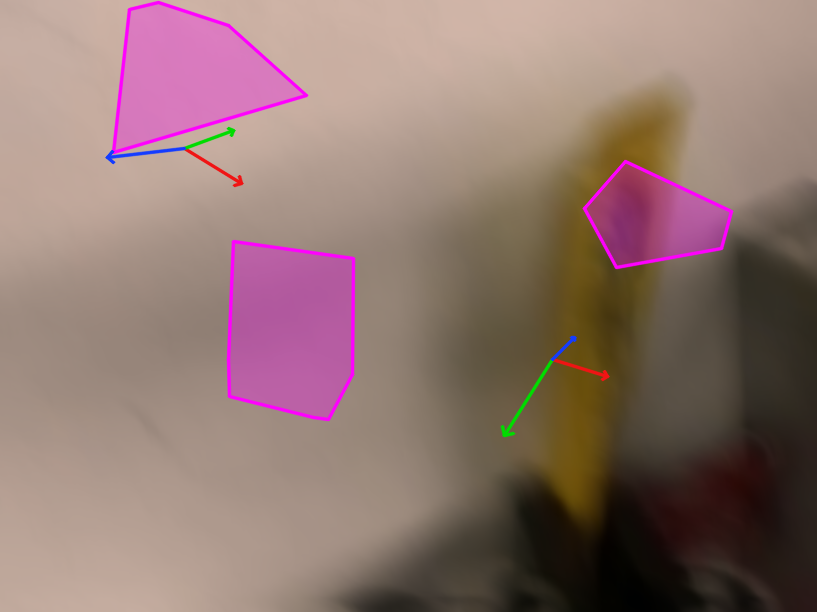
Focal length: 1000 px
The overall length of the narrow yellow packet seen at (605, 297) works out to 61 mm.
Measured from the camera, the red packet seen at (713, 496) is 189 mm away.
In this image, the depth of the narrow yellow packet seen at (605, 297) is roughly 150 mm.
